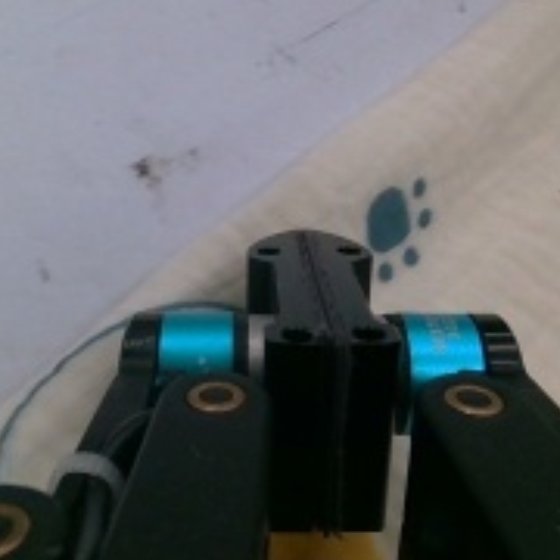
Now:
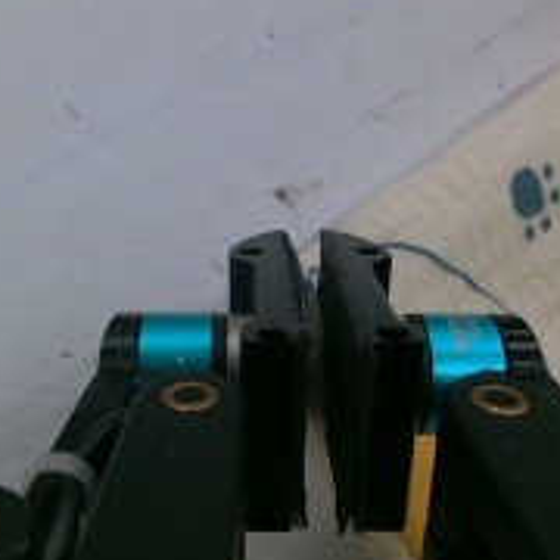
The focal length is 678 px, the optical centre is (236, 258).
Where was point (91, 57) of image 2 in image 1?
out of view
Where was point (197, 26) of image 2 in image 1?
out of view
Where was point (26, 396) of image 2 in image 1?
out of view
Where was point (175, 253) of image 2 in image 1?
out of view
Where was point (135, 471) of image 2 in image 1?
on the gripper
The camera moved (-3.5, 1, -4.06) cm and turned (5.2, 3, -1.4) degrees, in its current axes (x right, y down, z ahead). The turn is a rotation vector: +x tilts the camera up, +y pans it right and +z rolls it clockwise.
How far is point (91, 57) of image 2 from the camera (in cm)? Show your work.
Same point in image 1: out of view, so can't triangulate
Estimated depth: about 18.2 cm
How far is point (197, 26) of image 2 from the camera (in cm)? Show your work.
Same point in image 1: out of view, so can't triangulate
Estimated depth: about 19.5 cm
